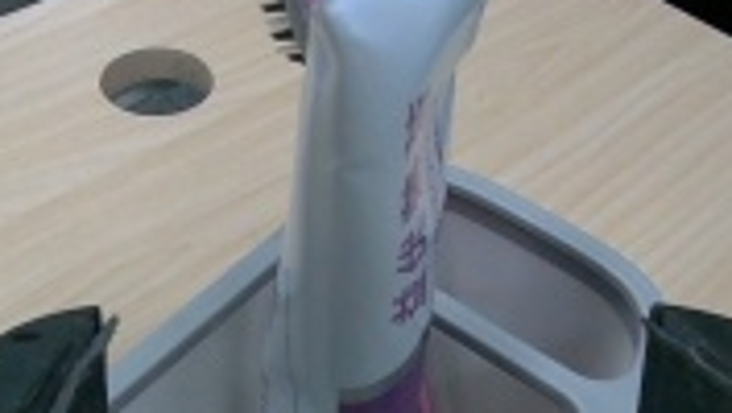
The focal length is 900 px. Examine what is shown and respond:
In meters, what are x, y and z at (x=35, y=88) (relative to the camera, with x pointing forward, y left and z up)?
(0.388, 0.144, 0.051)

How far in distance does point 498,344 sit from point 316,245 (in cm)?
5.8

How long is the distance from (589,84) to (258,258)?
28.8cm

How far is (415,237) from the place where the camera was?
12.8 cm

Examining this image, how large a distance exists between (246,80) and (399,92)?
302 millimetres

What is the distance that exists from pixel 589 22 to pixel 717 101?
0.249 ft

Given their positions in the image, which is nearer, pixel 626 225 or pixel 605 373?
pixel 605 373

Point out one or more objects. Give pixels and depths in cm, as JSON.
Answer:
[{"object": "toothpaste tube", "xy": [370, 241], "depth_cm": 12.4}, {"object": "white caddy", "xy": [556, 262], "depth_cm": 19.4}]

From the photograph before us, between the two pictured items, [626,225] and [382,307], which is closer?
[382,307]

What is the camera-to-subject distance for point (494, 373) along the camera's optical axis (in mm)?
175

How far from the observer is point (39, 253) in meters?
0.320

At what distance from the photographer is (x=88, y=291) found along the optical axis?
12.22 inches

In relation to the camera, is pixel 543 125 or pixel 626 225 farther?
pixel 543 125

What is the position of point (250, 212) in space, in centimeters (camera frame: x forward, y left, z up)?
(34.8, 4.5, -0.3)

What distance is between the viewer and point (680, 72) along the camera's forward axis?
446 mm

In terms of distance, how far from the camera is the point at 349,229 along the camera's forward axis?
0.123m

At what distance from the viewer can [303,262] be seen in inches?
5.16

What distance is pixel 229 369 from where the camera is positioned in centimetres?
17.8
